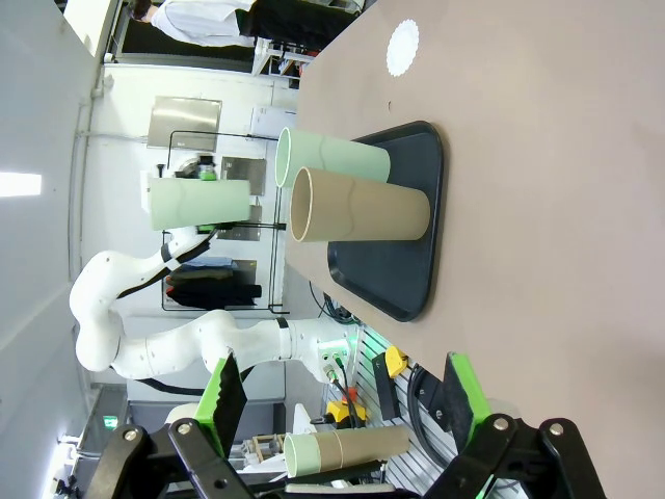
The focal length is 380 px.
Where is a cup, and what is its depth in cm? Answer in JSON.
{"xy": [315, 151], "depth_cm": 49.2}
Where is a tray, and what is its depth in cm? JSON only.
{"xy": [387, 272], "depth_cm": 55.1}
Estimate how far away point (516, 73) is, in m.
0.311
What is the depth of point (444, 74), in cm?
42.2
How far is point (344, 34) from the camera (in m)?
0.736
